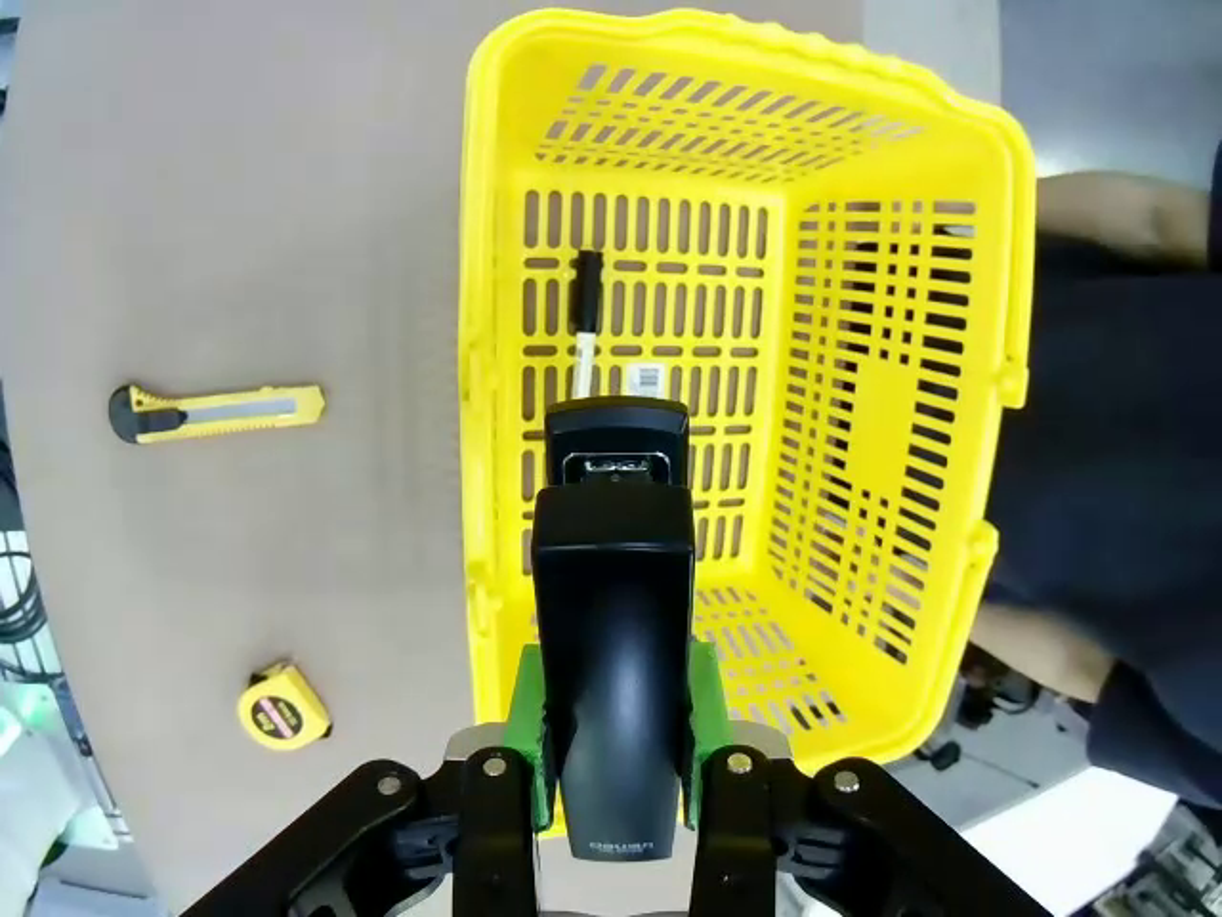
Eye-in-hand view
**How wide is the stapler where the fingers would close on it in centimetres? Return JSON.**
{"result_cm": 2.5}

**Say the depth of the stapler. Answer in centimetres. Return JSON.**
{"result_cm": 11.1}

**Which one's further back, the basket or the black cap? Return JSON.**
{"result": "black cap"}

